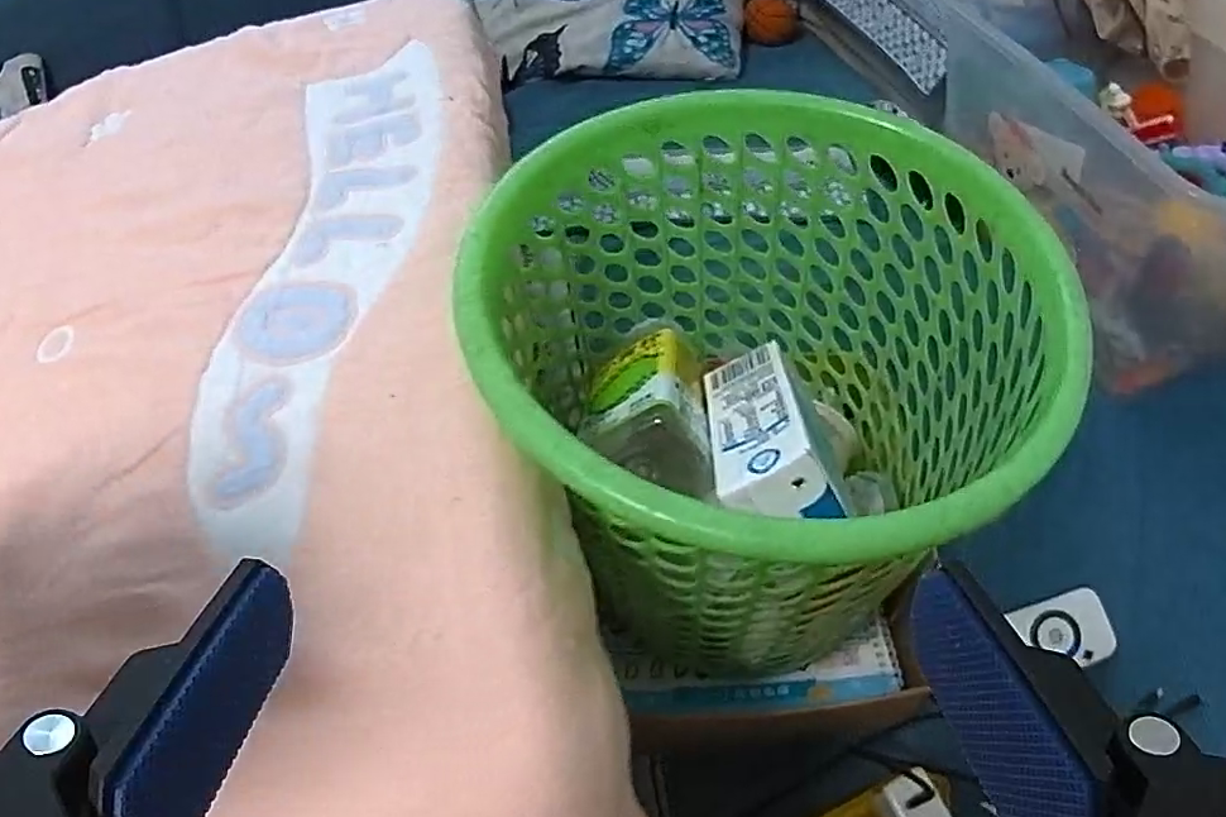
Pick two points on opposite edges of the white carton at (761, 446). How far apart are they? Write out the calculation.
Real size ≈ 4.3 cm
Endpoints: (711, 466), (810, 427)
Size in the image = √((810 − 711)² + (466 − 427)²) = 106 px
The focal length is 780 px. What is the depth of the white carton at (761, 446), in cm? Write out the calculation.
Distance from the camera = focal length × real size ÷ size in the image = 780 × 4.3 ÷ 106 = 31.6 cm
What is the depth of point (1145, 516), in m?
0.522
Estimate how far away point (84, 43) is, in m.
1.163
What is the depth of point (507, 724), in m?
0.199
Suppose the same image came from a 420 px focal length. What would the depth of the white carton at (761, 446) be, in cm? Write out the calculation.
Distance from the camera = focal length × real size ÷ size in the image = 420 × 4.3 ÷ 106 = 17.0 cm
